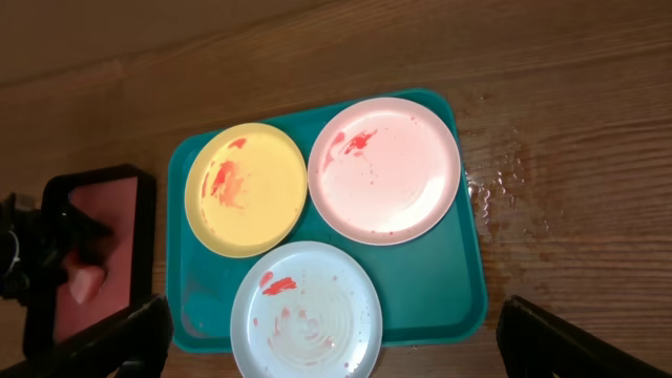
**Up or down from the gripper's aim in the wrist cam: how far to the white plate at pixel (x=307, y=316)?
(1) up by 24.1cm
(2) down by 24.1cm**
2

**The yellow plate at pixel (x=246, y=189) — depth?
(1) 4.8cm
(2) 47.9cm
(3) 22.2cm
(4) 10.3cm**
2

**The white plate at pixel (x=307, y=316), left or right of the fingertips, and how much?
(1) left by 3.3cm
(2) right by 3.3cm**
1

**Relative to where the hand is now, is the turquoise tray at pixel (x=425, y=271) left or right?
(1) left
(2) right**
2

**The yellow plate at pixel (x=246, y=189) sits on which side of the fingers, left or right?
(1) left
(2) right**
1

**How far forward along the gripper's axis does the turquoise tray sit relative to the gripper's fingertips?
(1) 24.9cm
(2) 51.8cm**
1

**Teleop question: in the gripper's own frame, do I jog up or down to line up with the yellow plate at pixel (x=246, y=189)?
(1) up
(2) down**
2

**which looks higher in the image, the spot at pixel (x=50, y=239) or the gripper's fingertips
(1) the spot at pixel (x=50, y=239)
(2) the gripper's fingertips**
1

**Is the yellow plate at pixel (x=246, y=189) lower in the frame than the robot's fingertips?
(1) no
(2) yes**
1

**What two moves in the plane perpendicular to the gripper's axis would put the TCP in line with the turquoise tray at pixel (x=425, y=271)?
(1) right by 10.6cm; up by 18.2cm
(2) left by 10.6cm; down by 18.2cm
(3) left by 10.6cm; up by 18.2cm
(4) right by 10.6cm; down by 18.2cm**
4

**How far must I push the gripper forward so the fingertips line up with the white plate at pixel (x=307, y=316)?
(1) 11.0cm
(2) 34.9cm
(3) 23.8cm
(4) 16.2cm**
3

